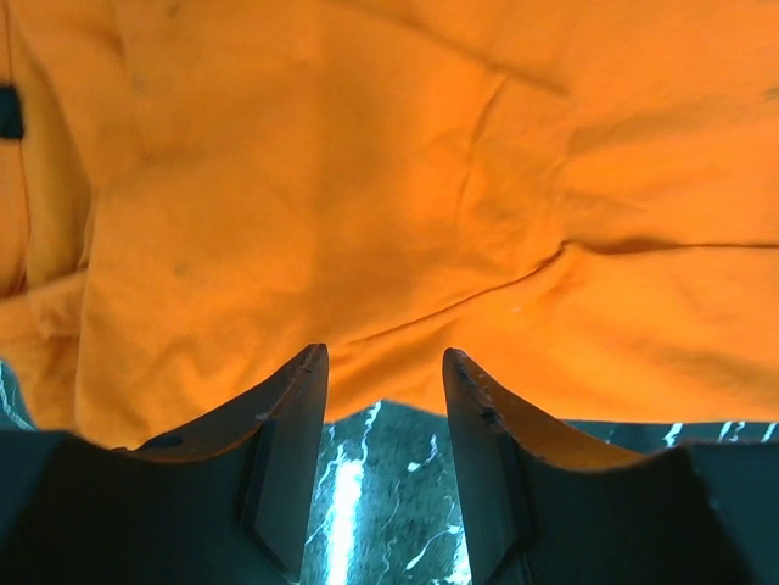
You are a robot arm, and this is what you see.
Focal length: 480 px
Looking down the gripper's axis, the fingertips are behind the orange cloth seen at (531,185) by 81 millimetres.
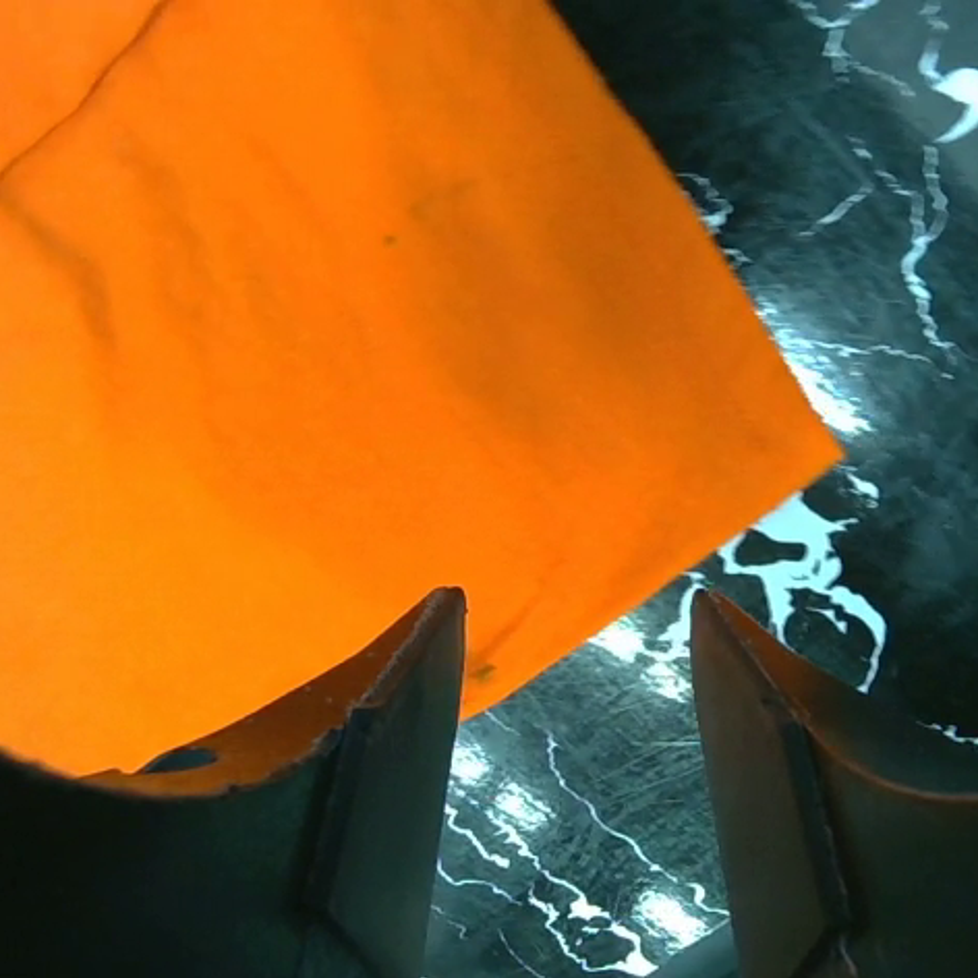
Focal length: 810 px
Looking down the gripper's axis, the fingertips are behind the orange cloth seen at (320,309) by 71 millimetres.
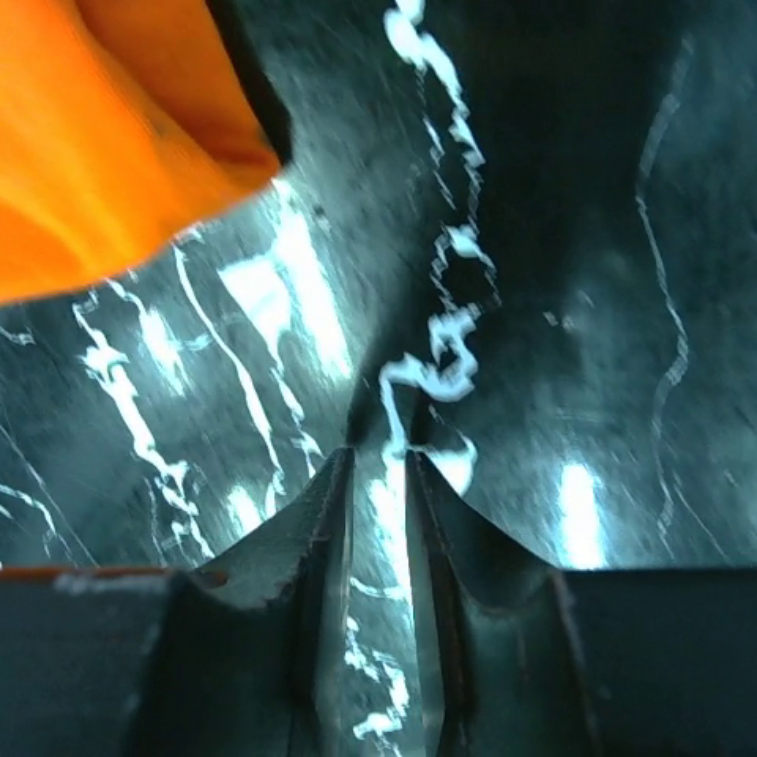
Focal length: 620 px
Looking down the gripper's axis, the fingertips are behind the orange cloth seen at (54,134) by 16 millimetres.
